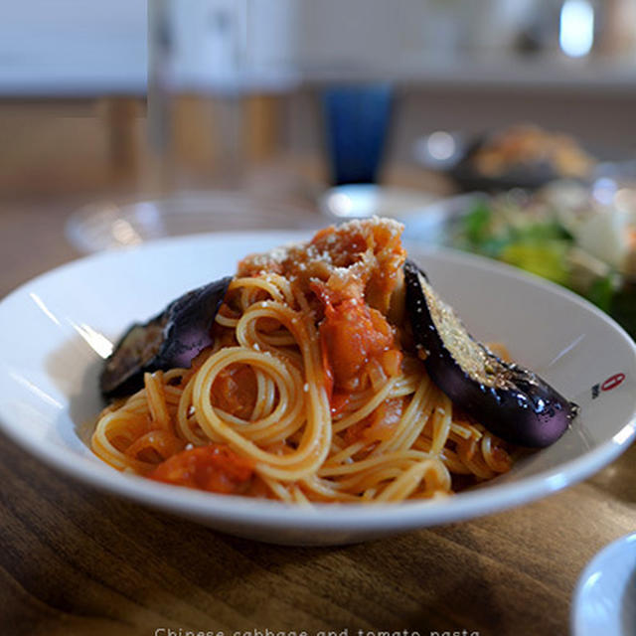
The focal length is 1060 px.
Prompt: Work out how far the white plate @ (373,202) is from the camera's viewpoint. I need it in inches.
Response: approx. 29.9 inches

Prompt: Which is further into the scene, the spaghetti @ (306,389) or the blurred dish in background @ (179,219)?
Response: the blurred dish in background

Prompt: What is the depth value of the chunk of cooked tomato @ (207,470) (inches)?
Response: approx. 12.6 inches

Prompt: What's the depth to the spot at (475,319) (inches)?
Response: approx. 16.9 inches

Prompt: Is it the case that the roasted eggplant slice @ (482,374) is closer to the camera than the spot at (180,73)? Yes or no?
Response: yes

